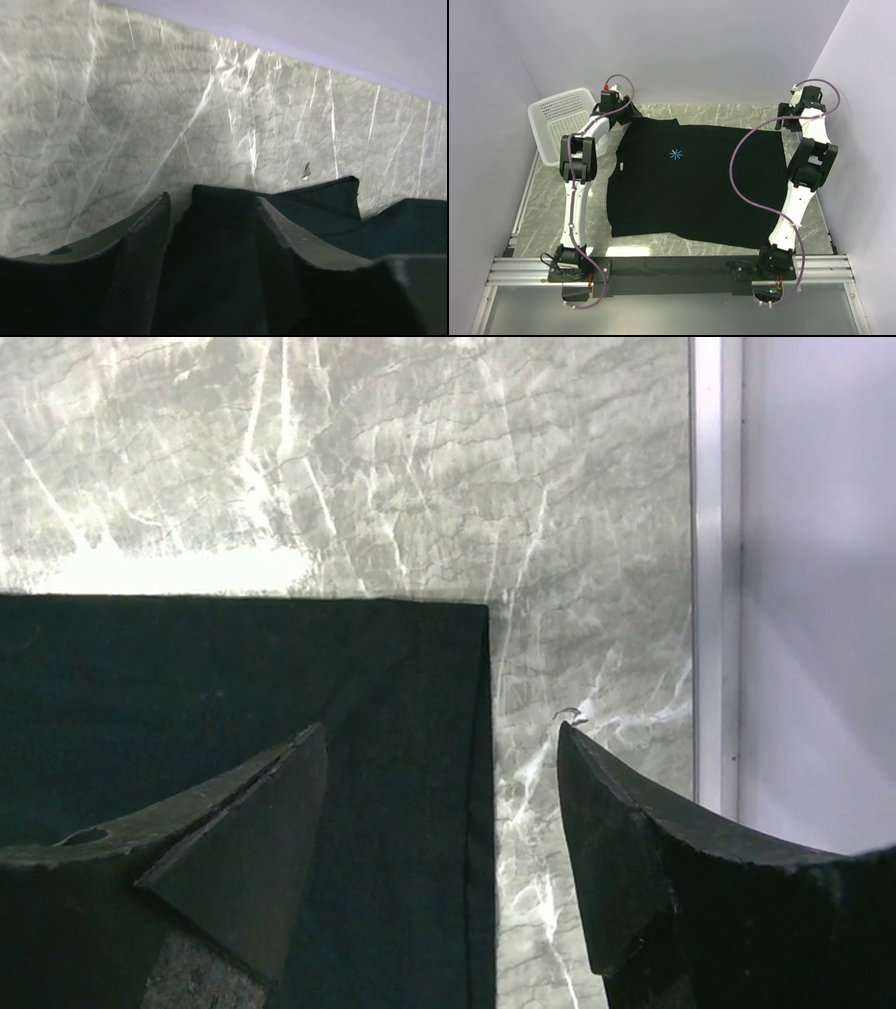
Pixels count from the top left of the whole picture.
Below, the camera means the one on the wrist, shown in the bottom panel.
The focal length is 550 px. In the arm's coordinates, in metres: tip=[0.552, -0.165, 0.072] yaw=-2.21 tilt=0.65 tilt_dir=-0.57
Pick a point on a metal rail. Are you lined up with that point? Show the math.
Metal rail: at (714, 575)
Spot straight below the gripper: (454, 687)
Gap right in the image ≈ 0.090 m
Gap up in the image ≈ 0.041 m
Image right, in the arm's axes = (cos(yaw), sin(yaw)) = (cos(-2.21), sin(-2.21)) = (-0.597, -0.803)
Image up, in the arm's axes = (-sin(yaw), cos(yaw)) = (0.803, -0.597)
Move = gap right * image right + gap up * image up = 0.090 * (-0.597, -0.803) + 0.041 * (0.803, -0.597) = (-0.021, -0.097) m
New position = tip + move = (0.552, -0.165) + (-0.021, -0.097) = (0.531, -0.262) m
Length of the move = sqrt((-0.021)^2 + (-0.097)^2) = 0.099 m
Lined up (within 0.02 m)? 0.099 >= 0.02, so no
